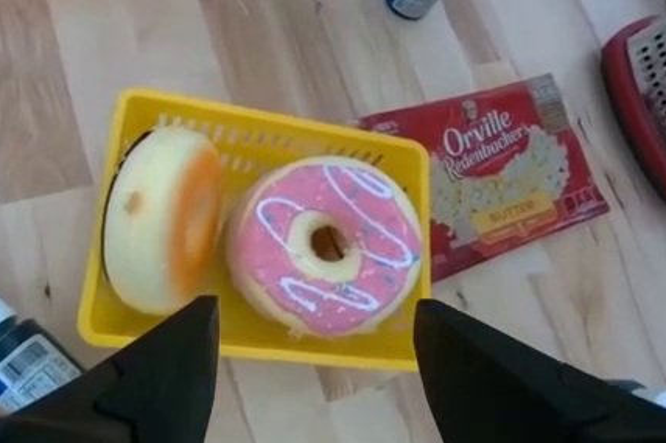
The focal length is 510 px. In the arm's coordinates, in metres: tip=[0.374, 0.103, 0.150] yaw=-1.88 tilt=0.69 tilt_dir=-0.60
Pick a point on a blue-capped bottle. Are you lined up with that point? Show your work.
Blue-capped bottle: at (7, 350)
Spot straight below the gripper: (237, 348)
Offset right in the picture ≈ -0.093 m
Offset up in the picture ≈ -0.001 m
Picture right, in the arm's axes = (cos(yaw), sin(yaw)) = (cos(-1.88), sin(-1.88)) = (-0.304, -0.953)
Picture up, in the arm's axes = (-sin(yaw), cos(yaw)) = (0.953, -0.304)
Move = offset right * picture right + offset up * picture up = -0.093 * (-0.304, -0.953) + (-0.001) * (0.953, -0.304) = (0.027, 0.089) m
New position = tip + move = (0.374, 0.103) + (0.027, 0.089) = (0.401, 0.192) m
Length of the move = sqrt(0.027^2 + 0.089^2) = 0.093 m
Lined up (within 0.02 m)? 0.093 >= 0.02, so no
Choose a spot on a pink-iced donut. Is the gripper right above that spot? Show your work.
Pink-iced donut: at (327, 246)
Spot straight below the gripper: (237, 348)
Offset right in the picture ≈ 0.041 m
Offset up in the picture ≈ 0.047 m
Picture right, in the arm's axes = (cos(yaw), sin(yaw)) = (cos(-1.88), sin(-1.88)) = (-0.304, -0.953)
Picture up, in the arm's axes = (-sin(yaw), cos(yaw)) = (0.953, -0.304)
Move = offset right * picture right + offset up * picture up = 0.041 * (-0.304, -0.953) + 0.047 * (0.953, -0.304) = (0.032, -0.053) m
New position = tip + move = (0.374, 0.103) + (0.032, -0.053) = (0.406, 0.050) m
Length of the move = sqrt(0.032^2 + (-0.053)^2) = 0.062 m
Lined up (within 0.02 m)? 0.062 >= 0.02, so no
